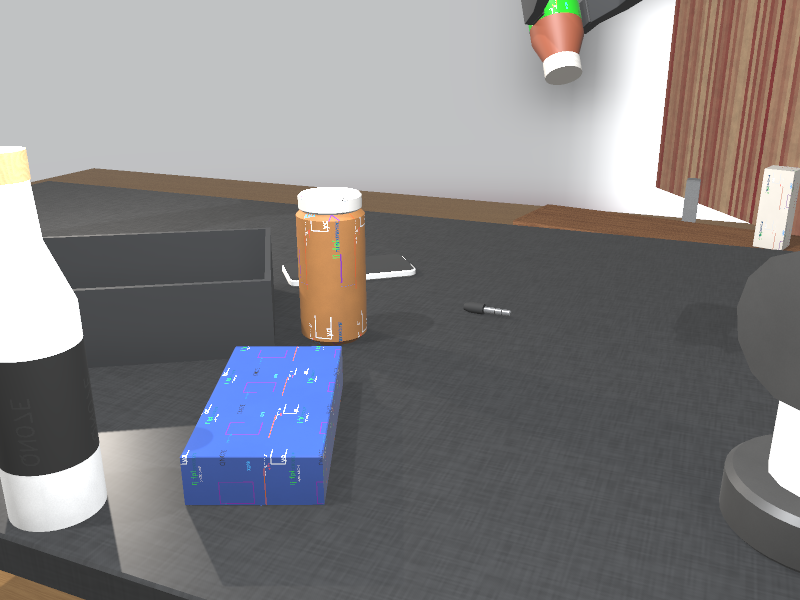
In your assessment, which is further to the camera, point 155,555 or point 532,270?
point 532,270

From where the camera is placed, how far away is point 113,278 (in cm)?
88.3

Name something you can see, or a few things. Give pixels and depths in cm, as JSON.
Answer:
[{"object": "bottle", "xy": [559, 41], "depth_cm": 62.0}, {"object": "jar", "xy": [331, 265], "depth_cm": 72.7}]

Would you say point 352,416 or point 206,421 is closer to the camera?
point 206,421

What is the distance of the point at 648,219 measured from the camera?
2150 mm

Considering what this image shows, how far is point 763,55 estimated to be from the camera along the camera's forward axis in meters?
4.439

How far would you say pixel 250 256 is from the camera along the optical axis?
0.900 metres

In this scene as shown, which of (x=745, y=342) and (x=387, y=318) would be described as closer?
(x=745, y=342)

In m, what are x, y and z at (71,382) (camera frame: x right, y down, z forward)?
(-0.197, 0.050, 0.466)

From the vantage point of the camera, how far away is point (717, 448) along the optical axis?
57.4cm

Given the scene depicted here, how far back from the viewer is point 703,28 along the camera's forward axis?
4.982m

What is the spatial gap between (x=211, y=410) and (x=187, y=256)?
37.4 centimetres

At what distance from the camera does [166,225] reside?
1215 mm

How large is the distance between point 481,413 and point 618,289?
1.194 feet

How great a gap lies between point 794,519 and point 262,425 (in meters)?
0.333

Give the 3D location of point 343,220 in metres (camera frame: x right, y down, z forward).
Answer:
(-0.052, -0.073, 0.716)

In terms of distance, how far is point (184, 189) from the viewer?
5.666m

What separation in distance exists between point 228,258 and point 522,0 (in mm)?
444
